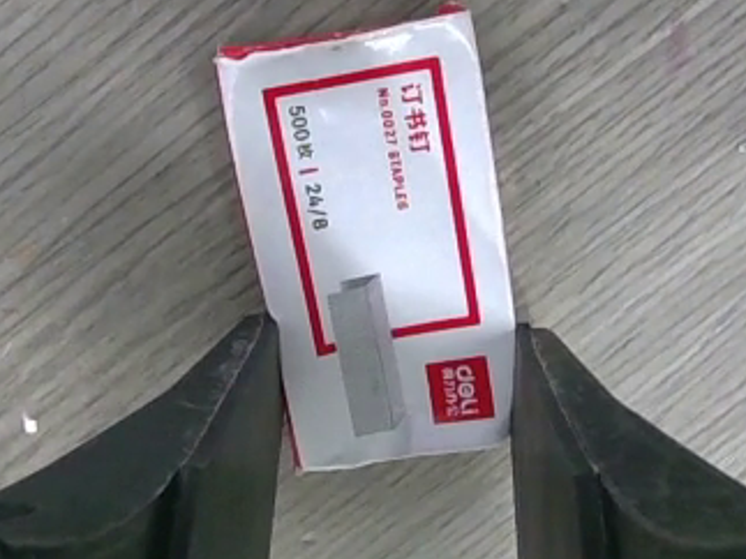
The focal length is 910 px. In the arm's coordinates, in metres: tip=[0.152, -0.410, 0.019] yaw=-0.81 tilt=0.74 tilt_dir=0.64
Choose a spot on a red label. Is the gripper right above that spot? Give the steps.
Red label: pixel (460, 391)
Where the gripper would land: (389, 341)
Gap right in the image ~ 0.011 m
Gap up in the image ~ -0.006 m
Image right, in the arm's axes = (cos(yaw), sin(yaw)) = (cos(-0.81), sin(-0.81)) = (0.689, -0.724)
Image up, in the arm's axes = (-sin(yaw), cos(yaw)) = (0.724, 0.689)
Move = gap right * image right + gap up * image up = 0.011 * (0.689, -0.724) + (-0.006) * (0.724, 0.689) = (0.003, -0.012) m
New position = tip + move = (0.152, -0.410) + (0.003, -0.012) = (0.155, -0.422) m
Distance to move = sqrt(0.003**2 + (-0.012)**2) = 0.012 m
Lined up (within 0.02 m)? 0.012 < 0.02, so yes
